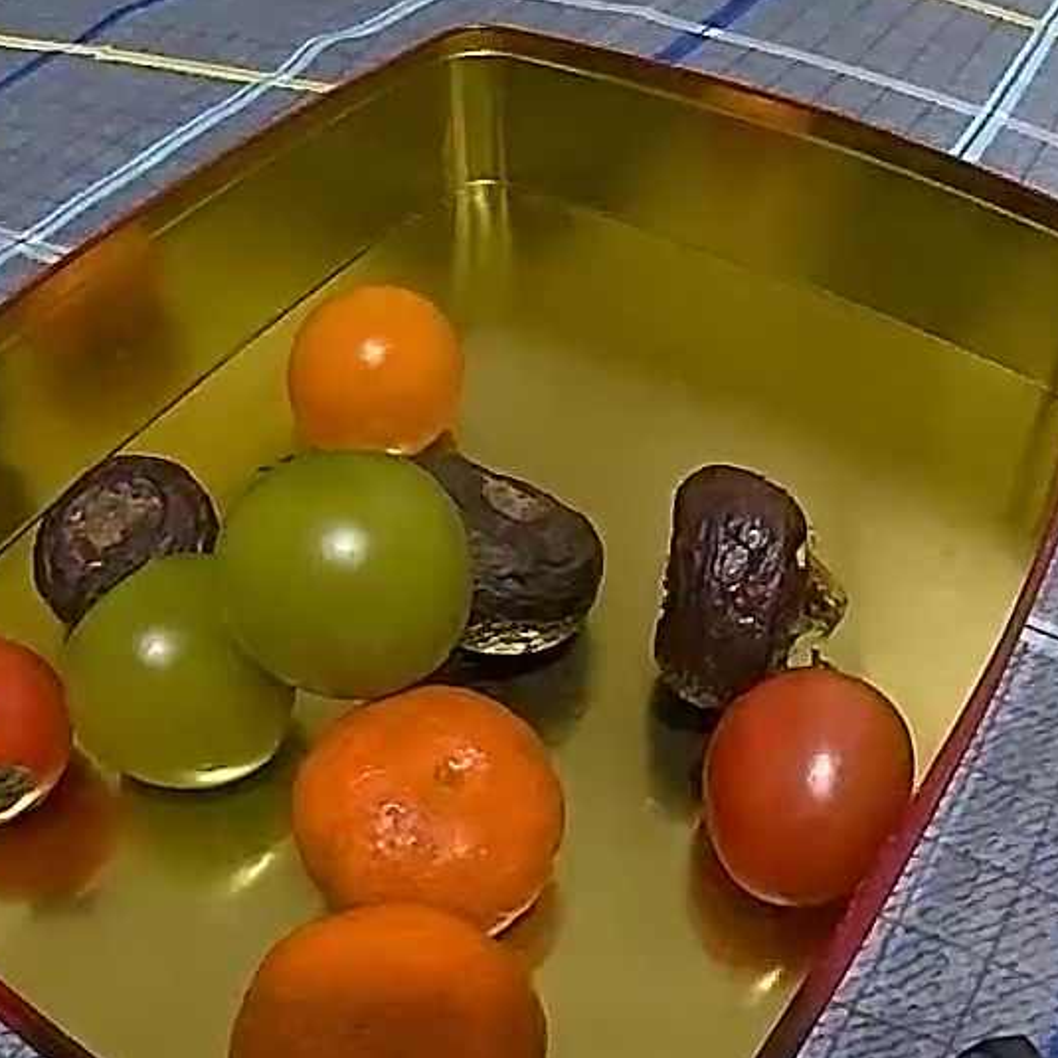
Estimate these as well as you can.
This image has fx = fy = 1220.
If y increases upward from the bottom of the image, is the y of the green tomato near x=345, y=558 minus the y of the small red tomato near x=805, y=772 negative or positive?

positive

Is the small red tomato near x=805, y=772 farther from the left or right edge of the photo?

left

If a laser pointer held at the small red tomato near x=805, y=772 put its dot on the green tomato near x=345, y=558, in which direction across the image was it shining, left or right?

left

